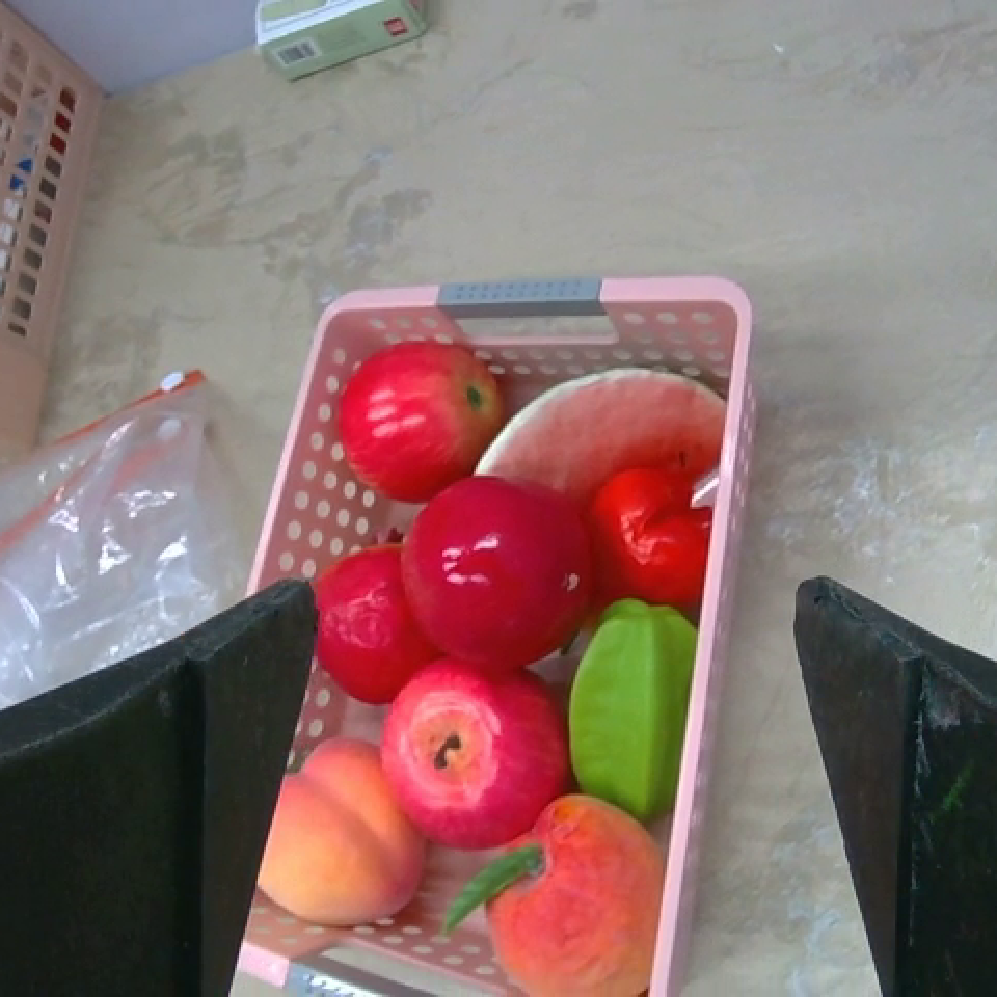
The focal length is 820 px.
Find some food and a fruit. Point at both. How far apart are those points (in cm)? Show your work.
Food: at (418, 406), depth ≈ 36.3 cm
Fruit: at (474, 757), depth ≈ 31.5 cm
Offset across the image ≈ 14.5 cm
Depth offset = 36.3 − 31.5 = 4.8 cm
Distance = √(offset across the image² + depth offset²) = √(14.5² + 4.8²) = 15.3 cm
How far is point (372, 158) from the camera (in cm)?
53.0
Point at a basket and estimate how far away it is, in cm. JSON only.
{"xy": [674, 322], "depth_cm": 34.3}
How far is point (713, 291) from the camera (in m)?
0.320
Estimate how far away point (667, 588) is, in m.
0.325
